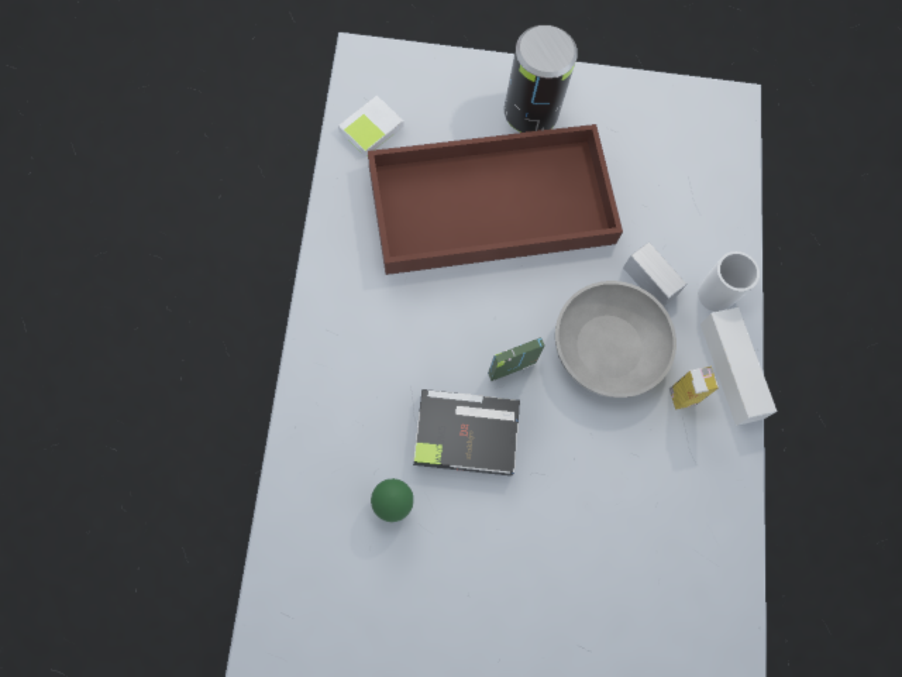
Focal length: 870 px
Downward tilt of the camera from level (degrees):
71 degrees
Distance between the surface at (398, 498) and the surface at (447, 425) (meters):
0.095 metres
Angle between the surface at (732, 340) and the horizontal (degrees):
0 degrees
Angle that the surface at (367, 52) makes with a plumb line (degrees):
90 degrees
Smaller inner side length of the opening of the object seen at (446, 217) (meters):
0.125 metres
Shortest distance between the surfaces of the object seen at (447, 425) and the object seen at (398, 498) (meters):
0.022 metres
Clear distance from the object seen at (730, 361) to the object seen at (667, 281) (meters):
0.040 metres
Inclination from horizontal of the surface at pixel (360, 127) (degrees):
0 degrees
